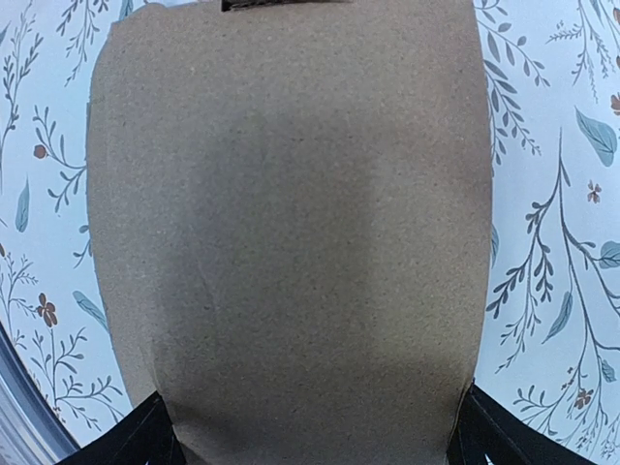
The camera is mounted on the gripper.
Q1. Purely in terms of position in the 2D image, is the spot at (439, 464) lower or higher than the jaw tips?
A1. The spot at (439, 464) is lower in the 2D image.

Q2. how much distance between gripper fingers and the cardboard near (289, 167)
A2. 2.8 inches, roughly.

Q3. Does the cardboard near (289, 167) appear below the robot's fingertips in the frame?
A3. No.

